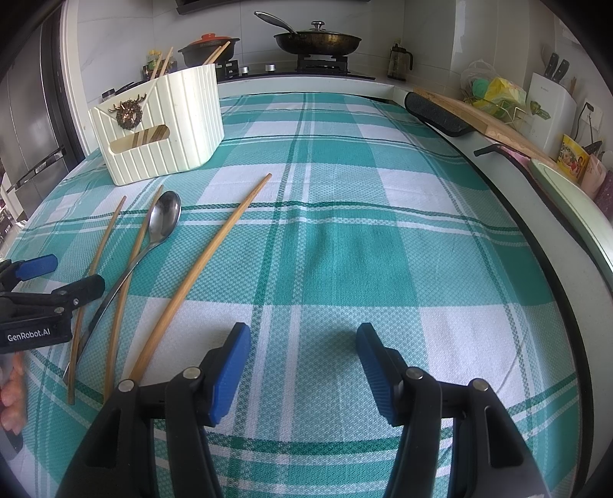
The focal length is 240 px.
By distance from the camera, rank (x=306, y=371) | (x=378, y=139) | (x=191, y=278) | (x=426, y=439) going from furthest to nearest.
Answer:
(x=378, y=139), (x=191, y=278), (x=306, y=371), (x=426, y=439)

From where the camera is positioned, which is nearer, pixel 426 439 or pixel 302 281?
pixel 426 439

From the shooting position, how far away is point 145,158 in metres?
0.220

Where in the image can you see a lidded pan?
(318,38)

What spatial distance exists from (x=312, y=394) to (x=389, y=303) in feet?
0.227

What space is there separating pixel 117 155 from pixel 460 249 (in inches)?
15.22

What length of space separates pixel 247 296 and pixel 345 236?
81 millimetres

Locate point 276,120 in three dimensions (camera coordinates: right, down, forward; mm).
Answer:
(-45, -255, 359)

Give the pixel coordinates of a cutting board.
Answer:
(479,115)

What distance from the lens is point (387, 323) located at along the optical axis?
125 mm

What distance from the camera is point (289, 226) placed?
17.6cm

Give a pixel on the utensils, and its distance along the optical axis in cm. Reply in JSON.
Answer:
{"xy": [165, 218], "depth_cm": 16.4}

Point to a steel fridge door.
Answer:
(31,134)

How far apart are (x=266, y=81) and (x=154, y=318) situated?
647 mm

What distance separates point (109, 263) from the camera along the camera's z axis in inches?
6.09

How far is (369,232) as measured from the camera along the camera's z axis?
17.2 cm

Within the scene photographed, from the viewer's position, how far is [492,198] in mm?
220

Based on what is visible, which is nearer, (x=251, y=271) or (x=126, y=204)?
(x=251, y=271)

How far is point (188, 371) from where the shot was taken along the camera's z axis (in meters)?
0.072

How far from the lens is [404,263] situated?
15.3 centimetres

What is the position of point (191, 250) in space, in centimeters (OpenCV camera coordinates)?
(-8.3, -1.1, 16.3)
